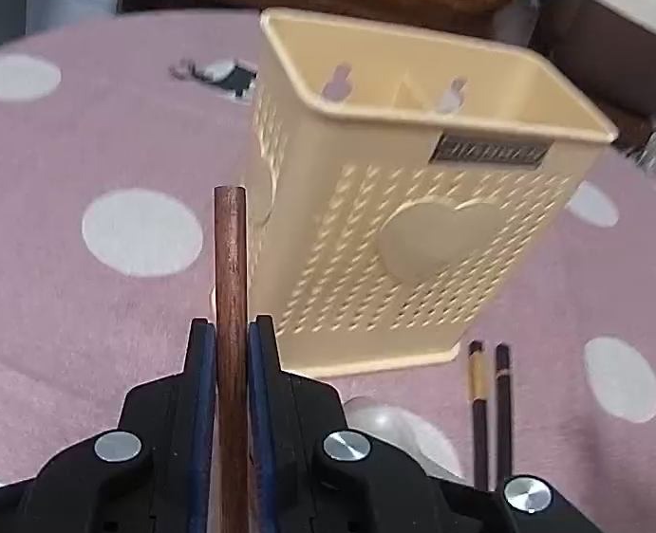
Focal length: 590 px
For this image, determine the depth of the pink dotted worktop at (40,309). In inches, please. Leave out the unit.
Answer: 10.4
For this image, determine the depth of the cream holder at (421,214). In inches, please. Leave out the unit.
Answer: 8.4
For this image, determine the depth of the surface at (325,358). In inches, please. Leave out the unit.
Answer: 11.1
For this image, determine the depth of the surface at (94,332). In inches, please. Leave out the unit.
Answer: 10.4
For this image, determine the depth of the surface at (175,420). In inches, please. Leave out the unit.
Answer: 3.3
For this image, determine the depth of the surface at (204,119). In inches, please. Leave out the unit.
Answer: 16.4
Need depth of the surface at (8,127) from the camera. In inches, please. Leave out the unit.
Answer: 13.7
